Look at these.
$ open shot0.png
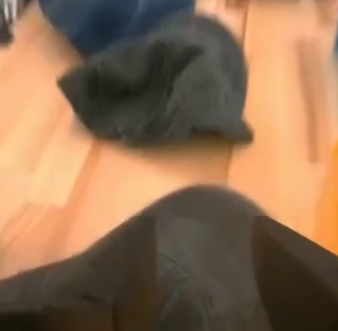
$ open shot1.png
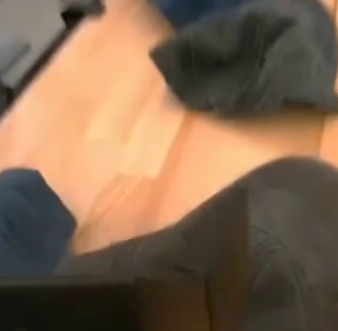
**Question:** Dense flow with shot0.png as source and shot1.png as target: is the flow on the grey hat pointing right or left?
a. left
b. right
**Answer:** b

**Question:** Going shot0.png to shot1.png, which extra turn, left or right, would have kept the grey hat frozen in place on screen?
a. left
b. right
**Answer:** b

